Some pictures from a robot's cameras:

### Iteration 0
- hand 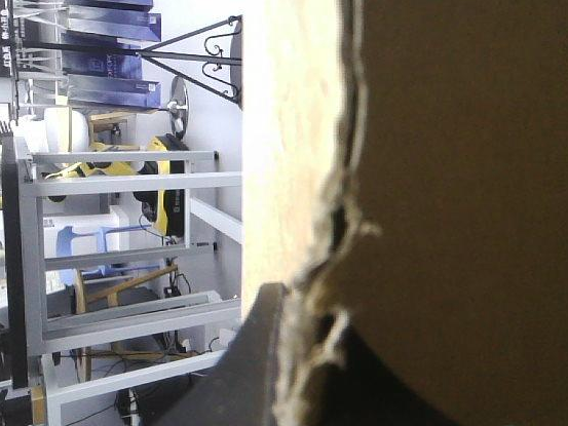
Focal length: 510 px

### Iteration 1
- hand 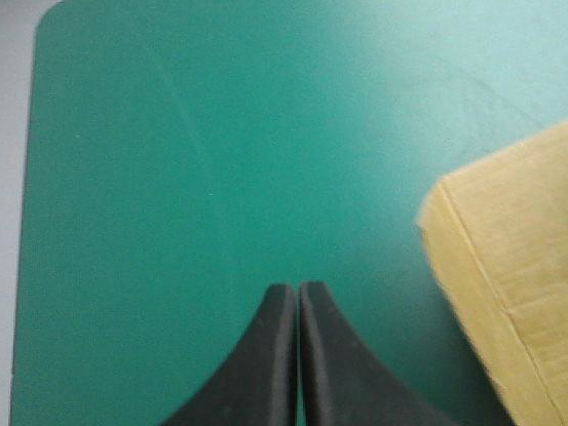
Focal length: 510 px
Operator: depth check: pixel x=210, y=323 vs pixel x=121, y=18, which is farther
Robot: That's pixel x=121, y=18.
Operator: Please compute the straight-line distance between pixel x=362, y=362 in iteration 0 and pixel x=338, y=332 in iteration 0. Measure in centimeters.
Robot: 1.0 centimetres
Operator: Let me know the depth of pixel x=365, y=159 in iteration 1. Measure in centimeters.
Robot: It's roughly 35.2 centimetres from the lens.
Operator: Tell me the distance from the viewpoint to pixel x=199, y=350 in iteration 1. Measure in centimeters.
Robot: Maybe 35.7 centimetres.
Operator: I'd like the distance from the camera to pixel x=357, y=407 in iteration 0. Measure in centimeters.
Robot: 7.0 centimetres from the camera.
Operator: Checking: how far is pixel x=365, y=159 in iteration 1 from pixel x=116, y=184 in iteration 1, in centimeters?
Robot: They're about 21.2 centimetres apart.
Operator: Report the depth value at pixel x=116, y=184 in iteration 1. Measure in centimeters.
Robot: It's about 42.9 centimetres away.
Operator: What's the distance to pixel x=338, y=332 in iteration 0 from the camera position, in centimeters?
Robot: It's 9.2 centimetres away.
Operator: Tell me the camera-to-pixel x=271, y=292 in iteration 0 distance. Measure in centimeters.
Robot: 11.1 centimetres or so.
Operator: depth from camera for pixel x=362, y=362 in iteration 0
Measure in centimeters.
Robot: Maybe 8.3 centimetres.
